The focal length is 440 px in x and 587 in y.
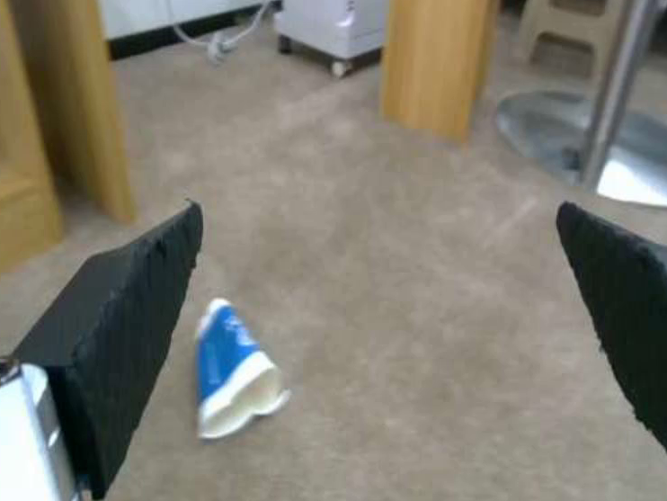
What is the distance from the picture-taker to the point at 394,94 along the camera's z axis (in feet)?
3.767

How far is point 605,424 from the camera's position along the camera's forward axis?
0.561m

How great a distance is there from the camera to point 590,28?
1.530 meters

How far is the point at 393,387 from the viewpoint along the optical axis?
583 millimetres

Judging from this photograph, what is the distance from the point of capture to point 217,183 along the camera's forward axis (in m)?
0.912

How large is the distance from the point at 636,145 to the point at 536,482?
0.957m

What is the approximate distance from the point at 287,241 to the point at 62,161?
1.529 feet

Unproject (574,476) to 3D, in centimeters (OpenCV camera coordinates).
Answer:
(28.3, 19.8, 50.9)

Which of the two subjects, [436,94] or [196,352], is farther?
[436,94]

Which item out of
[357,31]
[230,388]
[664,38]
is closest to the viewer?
[230,388]

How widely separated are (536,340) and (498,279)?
0.114 meters

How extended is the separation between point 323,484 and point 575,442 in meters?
0.317

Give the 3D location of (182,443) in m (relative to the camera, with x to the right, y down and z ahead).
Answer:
(-0.175, 0.167, 0.516)

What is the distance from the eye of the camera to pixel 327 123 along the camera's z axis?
3.754 feet

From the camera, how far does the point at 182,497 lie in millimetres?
474

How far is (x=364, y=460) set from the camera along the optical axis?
1.682 ft

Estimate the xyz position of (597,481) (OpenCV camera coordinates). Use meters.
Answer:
(0.309, 0.203, 0.507)

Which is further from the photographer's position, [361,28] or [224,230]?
[361,28]

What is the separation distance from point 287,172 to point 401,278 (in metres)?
0.351

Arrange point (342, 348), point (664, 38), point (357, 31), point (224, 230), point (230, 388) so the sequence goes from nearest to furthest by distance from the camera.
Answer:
1. point (230, 388)
2. point (342, 348)
3. point (224, 230)
4. point (357, 31)
5. point (664, 38)

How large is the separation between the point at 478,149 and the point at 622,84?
379 millimetres

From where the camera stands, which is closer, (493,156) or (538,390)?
(538,390)

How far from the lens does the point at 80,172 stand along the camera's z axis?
2.681 ft
